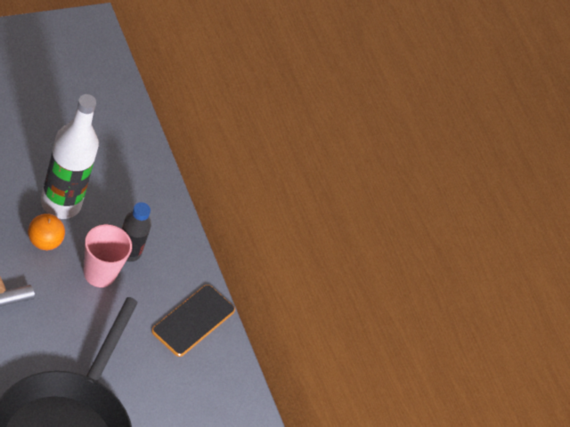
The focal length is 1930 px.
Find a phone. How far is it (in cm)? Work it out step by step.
Pixel: (193, 320)
Edges: (180, 304), (206, 335)
Size in pixels = √((206 - 180)² + (335 - 304)²) = 40 px
True size ≈ 7.5 cm
Depth = focal length × true size / size in pixels = 1930 × 7.5 / 40 = 361.9 cm
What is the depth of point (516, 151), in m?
5.079
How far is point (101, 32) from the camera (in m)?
3.775
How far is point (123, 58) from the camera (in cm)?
375.1
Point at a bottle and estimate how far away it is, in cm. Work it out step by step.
Pixel: (137, 229)
Edges: (122, 227), (147, 236)
Size in pixels = √((147 - 122)² + (236 - 227)²) = 27 px
True size ≈ 4.7 cm
Depth = focal length × true size / size in pixels = 1930 × 4.7 / 27 = 336.0 cm
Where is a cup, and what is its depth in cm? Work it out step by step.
Pixel: (105, 254)
Edges: (106, 285), (109, 225)
Size in pixels = √((109 - 106)² + (285 - 225)²) = 60 px
True size ≈ 10.9 cm
Depth = focal length × true size / size in pixels = 1930 × 10.9 / 60 = 350.6 cm
